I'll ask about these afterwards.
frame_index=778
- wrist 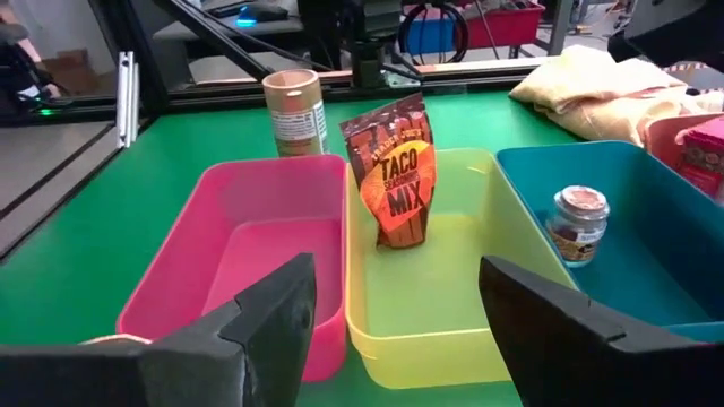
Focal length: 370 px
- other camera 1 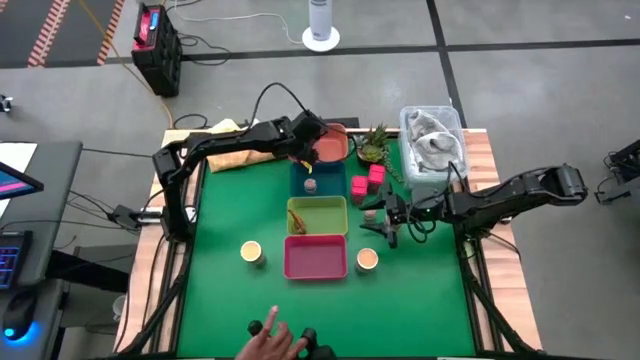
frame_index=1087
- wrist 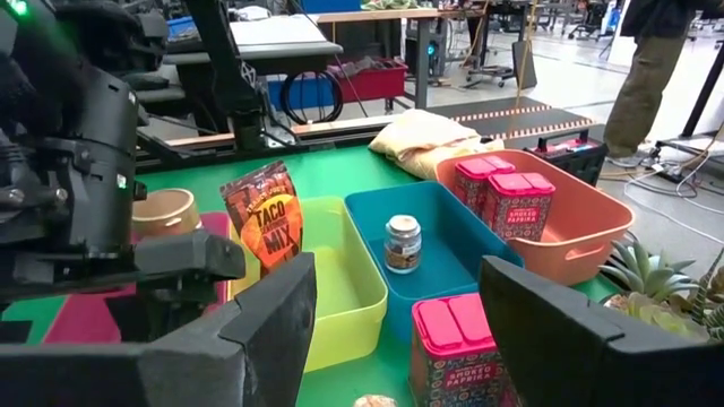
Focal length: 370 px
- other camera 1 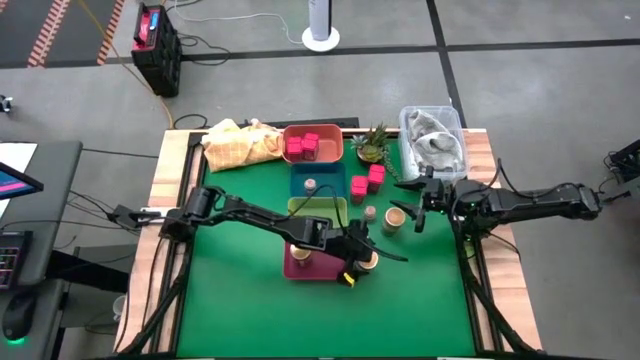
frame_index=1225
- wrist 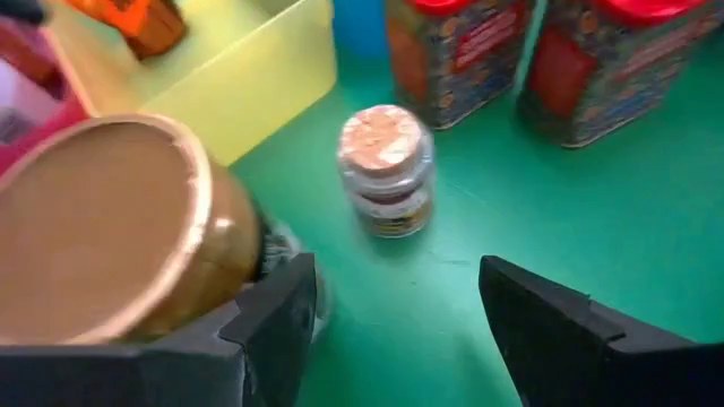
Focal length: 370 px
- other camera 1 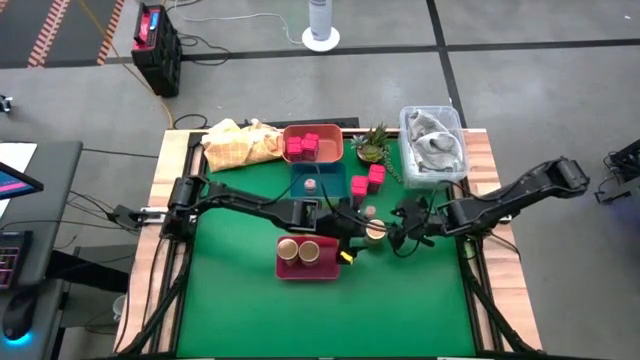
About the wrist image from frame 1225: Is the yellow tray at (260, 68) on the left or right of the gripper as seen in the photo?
Left.
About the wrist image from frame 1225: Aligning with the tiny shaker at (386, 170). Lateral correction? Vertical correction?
Left by 0.4 centimetres, then up by 2.2 centimetres.
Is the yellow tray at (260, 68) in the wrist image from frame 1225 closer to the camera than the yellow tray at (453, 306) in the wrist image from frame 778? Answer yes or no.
Yes.
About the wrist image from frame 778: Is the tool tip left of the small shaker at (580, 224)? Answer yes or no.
Yes.
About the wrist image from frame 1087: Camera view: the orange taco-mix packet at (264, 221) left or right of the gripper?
Left.
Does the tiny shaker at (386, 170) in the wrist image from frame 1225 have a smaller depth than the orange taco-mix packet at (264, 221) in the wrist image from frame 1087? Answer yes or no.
Yes.
